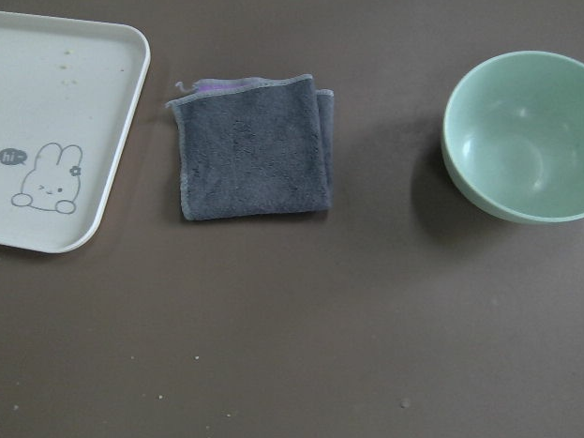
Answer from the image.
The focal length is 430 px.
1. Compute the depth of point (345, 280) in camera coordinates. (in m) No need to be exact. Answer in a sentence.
The distance between the lens and point (345, 280) is 0.34 meters.
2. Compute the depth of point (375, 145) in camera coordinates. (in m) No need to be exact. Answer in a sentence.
The distance between the lens and point (375, 145) is 0.37 meters.
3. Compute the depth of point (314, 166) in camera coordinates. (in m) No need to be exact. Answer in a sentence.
The distance between the lens and point (314, 166) is 0.36 meters.
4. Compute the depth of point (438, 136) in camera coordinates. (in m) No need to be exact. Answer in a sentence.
The distance between the lens and point (438, 136) is 0.37 meters.
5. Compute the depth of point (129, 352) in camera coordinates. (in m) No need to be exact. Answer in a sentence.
The distance between the lens and point (129, 352) is 0.34 meters.
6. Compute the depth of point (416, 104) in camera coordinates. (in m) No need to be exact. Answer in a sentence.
The distance between the lens and point (416, 104) is 0.38 meters.
